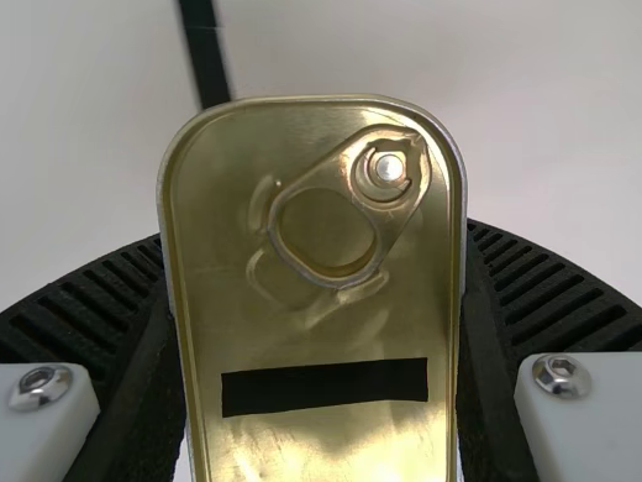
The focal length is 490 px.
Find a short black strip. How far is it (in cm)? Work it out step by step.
Pixel: (325, 388)
Endpoints: (221, 395), (426, 378)
Span in the image = √((426 − 221)² + (395 − 378)²) = 206 px
Physical span ≈ 3.8 cm
Distance = focal length × physical span ÷ span in the image = 490 × 3.8 ÷ 206 = 9.0 cm
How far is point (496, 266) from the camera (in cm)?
9.9
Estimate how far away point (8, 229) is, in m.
0.252
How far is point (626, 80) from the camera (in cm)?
23.7
